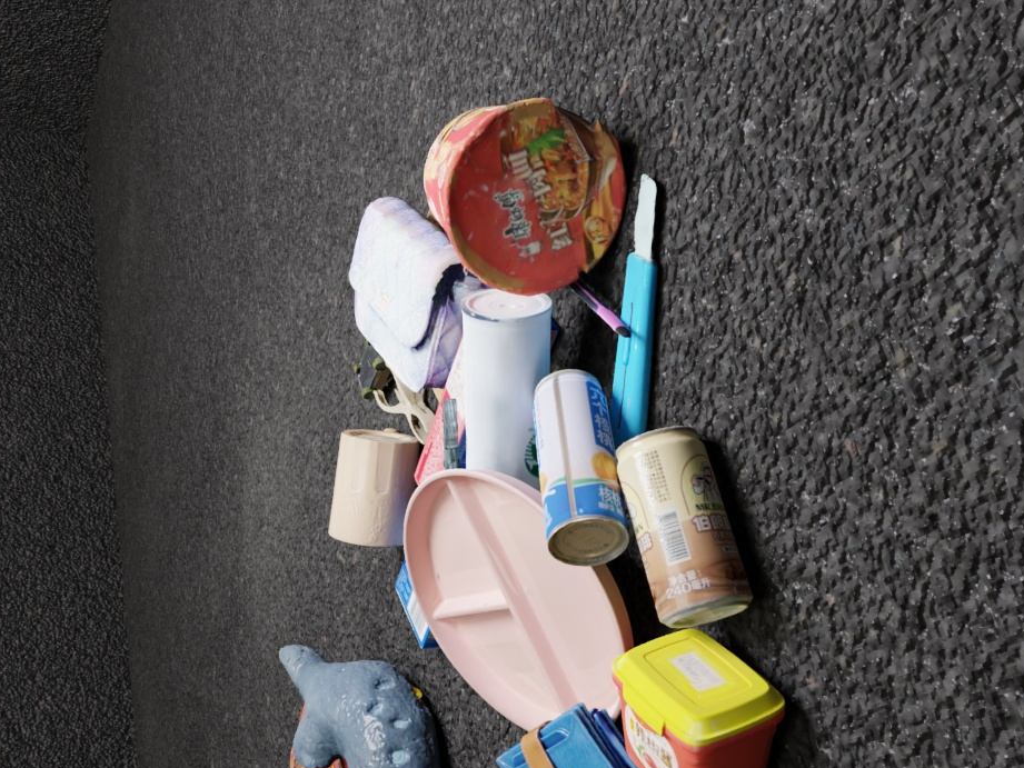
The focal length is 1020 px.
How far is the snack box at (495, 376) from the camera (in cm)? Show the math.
Edges: (500, 289), (476, 469)
True size: about 15.4 cm
Size in pixels = sqrt((500 - 476)^2 + (469 - 289)^2) = 182 px
Distance from the camera = focal length * true size / size in pixels = 1020 * 15.4 / 182 = 86.3 cm
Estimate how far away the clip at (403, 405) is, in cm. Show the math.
Edges: (373, 390), (427, 436)
True size: about 7.2 cm
Size in pixels = sqrt((427 - 373)^2 + (436 - 390)^2) = 71 px
Distance from the camera = focal length * true size / size in pixels = 1020 * 7.2 / 71 = 103.4 cm
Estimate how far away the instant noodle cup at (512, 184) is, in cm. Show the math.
Edges: (425, 195), (625, 195)
True size: about 14.9 cm
Size in pixels = 625 - 425 = 200 px
Distance from the camera = focal length * true size / size in pixels = 1020 * 14.9 / 200 = 76.0 cm
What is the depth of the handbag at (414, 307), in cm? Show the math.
Edges: (409, 205), (410, 389)
True size: about 17.1 cm
Size in pixels = sqrt((410 - 409)^2 + (389 - 205)^2) = 184 px
Distance from the camera = focal length * true size / size in pixels = 1020 * 17.1 / 184 = 94.8 cm
